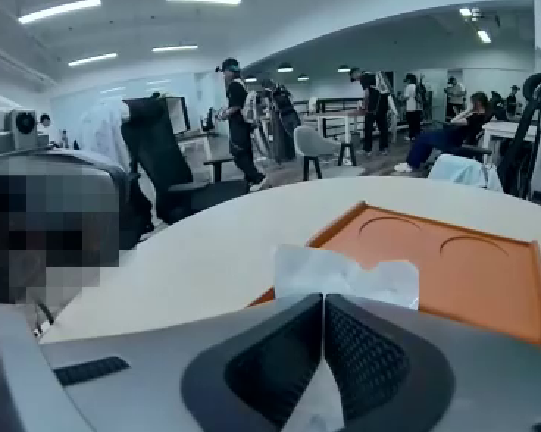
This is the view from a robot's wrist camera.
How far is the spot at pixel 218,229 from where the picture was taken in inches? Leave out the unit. 19.8
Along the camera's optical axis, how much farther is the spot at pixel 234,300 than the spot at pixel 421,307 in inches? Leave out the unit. 6.4
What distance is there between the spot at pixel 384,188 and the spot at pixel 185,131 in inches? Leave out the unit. 108.2
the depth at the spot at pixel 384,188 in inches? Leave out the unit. 20.9
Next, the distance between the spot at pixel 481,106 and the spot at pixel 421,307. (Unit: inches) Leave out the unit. 112.1
